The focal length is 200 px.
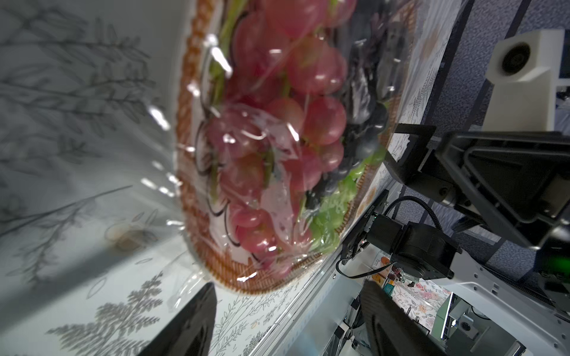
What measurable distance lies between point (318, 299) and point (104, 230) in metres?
0.36

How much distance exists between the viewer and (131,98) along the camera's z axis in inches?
2.87

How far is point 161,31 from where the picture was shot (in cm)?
7.2

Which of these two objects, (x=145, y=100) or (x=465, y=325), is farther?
(x=465, y=325)

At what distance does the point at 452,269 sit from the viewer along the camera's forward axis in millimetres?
335

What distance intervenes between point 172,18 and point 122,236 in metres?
0.09

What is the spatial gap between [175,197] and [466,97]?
0.64 meters

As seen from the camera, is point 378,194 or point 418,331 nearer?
point 418,331

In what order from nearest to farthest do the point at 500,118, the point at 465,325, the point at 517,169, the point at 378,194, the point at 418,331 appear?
the point at 418,331, the point at 517,169, the point at 500,118, the point at 378,194, the point at 465,325

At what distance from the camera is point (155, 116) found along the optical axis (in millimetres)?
80

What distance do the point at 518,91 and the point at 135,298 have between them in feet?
0.96

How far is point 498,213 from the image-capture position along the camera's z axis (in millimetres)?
125

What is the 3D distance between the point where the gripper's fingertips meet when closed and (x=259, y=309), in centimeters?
14.4

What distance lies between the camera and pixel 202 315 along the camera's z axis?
8.0 centimetres

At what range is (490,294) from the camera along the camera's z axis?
317mm

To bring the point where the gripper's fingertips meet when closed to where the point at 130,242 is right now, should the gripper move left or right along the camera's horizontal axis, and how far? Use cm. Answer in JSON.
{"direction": "left", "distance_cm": 7.1}

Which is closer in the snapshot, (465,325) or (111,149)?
(111,149)

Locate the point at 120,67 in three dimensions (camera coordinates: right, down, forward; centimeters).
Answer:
(-5.7, -3.5, 6.8)

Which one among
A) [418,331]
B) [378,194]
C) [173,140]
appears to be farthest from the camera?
[378,194]

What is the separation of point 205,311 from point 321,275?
29.1 centimetres

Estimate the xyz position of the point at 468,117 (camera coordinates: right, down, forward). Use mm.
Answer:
(444, -138, 491)

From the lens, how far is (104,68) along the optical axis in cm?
6.5

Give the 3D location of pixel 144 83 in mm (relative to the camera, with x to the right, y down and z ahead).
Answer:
(-53, -32, 74)

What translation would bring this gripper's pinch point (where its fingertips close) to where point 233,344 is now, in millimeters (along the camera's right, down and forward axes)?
(-53, 104, 101)

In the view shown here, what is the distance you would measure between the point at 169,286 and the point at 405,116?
0.42 metres

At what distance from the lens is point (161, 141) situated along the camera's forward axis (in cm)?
8.5

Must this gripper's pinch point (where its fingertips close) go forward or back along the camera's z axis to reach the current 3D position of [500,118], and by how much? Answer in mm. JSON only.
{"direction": "forward", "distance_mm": 76}
